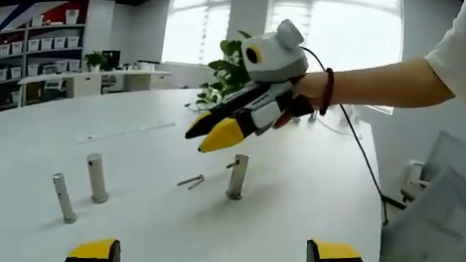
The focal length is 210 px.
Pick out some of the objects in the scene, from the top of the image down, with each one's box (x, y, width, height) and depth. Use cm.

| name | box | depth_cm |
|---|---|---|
| green potted plant | [195, 31, 57, 80] | 81.3 |
| white storage bin | [67, 36, 12, 12] | 368.8 |
| white storage bin | [54, 37, 12, 12] | 344.1 |
| green potted plant | [84, 51, 21, 21] | 275.0 |
| white storage bin | [68, 60, 12, 12] | 391.0 |
| silver metal cylinder | [86, 153, 22, 50] | 24.9 |
| silver metal cylinder | [226, 154, 22, 46] | 29.1 |
| silver metal cylinder | [53, 172, 24, 51] | 20.2 |

